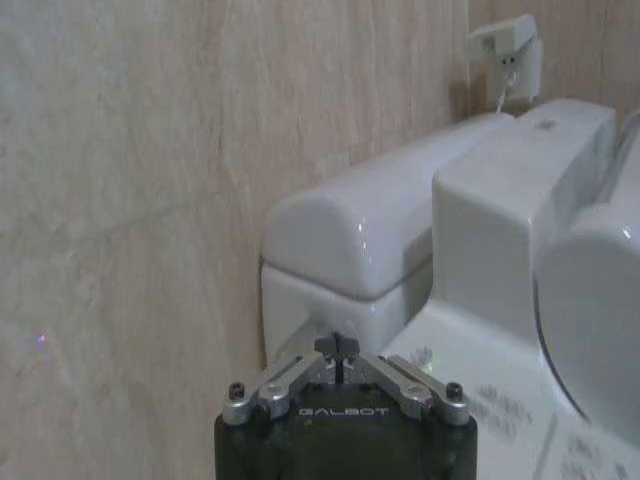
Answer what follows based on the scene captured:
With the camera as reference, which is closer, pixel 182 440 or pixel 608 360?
pixel 608 360

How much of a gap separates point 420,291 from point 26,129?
1.075 ft

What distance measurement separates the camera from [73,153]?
260 mm

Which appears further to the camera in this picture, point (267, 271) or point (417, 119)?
point (417, 119)

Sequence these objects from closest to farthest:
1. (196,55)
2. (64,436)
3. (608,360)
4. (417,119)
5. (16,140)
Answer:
(608,360)
(16,140)
(64,436)
(196,55)
(417,119)

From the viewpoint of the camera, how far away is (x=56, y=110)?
25.0 cm

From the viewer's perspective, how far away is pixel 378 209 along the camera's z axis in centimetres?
27.5

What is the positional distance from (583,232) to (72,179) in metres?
0.36

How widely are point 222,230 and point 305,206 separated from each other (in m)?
0.11

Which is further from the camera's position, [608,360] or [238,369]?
[238,369]

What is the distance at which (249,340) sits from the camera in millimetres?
393

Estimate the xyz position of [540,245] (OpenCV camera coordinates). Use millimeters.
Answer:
(132, 0, 194)

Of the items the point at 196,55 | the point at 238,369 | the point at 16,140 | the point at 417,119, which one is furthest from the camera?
the point at 417,119

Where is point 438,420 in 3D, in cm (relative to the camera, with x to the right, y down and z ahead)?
(4.3, 4.9, 12.0)

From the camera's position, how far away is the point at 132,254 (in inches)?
11.67

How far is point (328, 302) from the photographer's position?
286 millimetres

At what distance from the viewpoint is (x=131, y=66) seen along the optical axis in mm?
283

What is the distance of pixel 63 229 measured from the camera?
260 mm

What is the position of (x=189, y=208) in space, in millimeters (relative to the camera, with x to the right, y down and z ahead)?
(-136, -29, 328)

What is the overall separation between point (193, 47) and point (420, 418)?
324 mm

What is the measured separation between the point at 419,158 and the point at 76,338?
0.35 m

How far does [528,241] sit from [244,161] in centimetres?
28.7

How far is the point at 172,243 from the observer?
320mm
